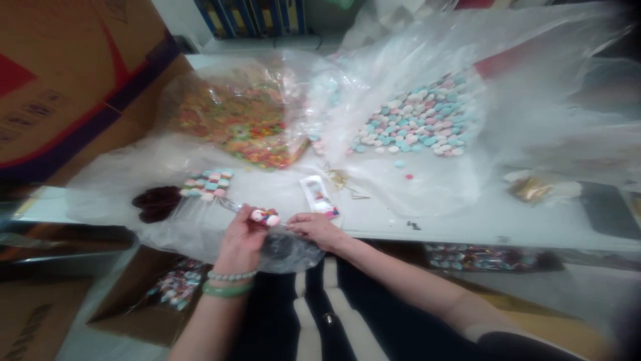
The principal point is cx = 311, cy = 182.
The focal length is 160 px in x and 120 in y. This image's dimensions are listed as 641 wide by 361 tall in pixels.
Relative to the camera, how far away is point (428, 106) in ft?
1.58

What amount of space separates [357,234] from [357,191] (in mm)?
139

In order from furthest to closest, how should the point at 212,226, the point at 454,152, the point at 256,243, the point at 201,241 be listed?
the point at 454,152 → the point at 212,226 → the point at 201,241 → the point at 256,243

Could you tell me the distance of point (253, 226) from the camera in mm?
328

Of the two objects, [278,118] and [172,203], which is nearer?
[172,203]

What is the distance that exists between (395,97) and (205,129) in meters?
0.61

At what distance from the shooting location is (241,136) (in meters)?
0.54

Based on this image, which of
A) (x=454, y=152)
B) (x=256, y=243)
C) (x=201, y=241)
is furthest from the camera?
(x=454, y=152)

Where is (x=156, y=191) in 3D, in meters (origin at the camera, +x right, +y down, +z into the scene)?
(-0.423, 0.032, 0.434)

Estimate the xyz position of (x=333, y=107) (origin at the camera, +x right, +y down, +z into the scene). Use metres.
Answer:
(0.064, -0.281, 0.451)

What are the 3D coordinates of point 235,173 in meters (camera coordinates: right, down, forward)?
(-0.227, -0.035, 0.475)

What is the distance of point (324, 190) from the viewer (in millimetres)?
425

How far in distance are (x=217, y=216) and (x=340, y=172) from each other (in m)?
0.36

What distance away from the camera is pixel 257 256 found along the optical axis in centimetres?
28.2

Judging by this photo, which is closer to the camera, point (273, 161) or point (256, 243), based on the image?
point (256, 243)

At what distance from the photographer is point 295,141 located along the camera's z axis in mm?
448

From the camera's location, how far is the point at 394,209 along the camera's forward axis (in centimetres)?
40.0

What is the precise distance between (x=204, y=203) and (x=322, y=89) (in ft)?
1.73

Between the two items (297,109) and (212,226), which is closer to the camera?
(212,226)

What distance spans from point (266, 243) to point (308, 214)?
0.420ft

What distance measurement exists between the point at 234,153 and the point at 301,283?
461mm

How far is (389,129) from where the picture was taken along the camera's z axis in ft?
1.67

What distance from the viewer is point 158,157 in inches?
16.37
